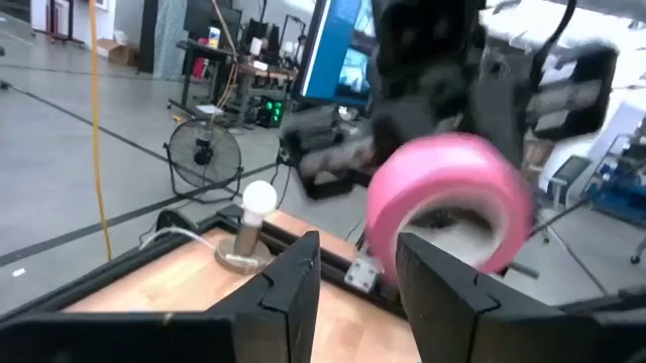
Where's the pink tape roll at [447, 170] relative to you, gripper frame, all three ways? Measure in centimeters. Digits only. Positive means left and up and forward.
[-3.3, +2.1, +1.3]
